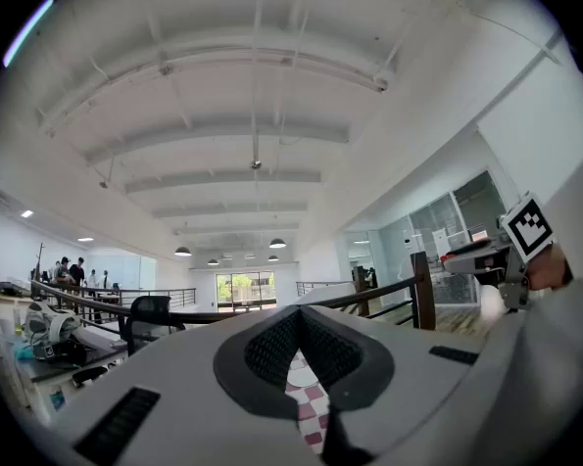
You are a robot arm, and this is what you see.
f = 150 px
* **the point at (x=363, y=286) vs the point at (x=260, y=300) farther:** The point at (x=260, y=300).
* **the point at (x=211, y=304) distance from lens:** 6.19 m.
* **depth diff the point at (x=312, y=164) - the point at (x=352, y=286):** 0.81 m.
* **the point at (x=227, y=221) camera depth:** 5.72 m.
* **distance between the point at (x=227, y=221) and the point at (x=318, y=202):** 3.68 m.
